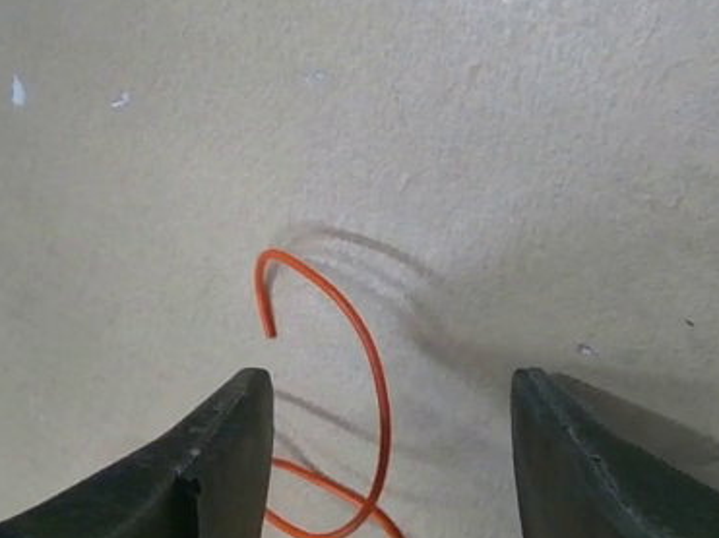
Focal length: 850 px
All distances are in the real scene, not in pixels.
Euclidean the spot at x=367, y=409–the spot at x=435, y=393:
1.7 cm
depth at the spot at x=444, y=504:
16.9 cm
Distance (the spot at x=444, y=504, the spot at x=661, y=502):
8.9 cm
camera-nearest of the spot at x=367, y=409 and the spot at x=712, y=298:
The spot at x=712, y=298
